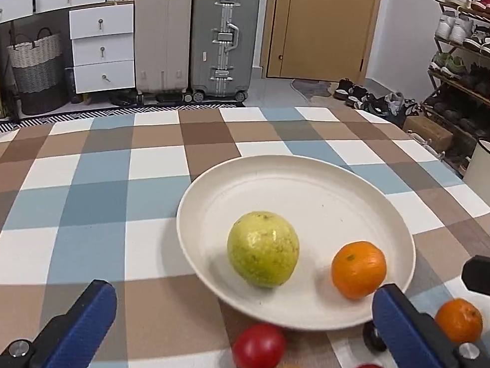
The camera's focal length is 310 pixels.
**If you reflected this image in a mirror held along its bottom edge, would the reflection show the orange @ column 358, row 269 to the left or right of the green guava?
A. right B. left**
A.

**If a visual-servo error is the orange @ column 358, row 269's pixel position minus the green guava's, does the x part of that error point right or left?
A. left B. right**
B.

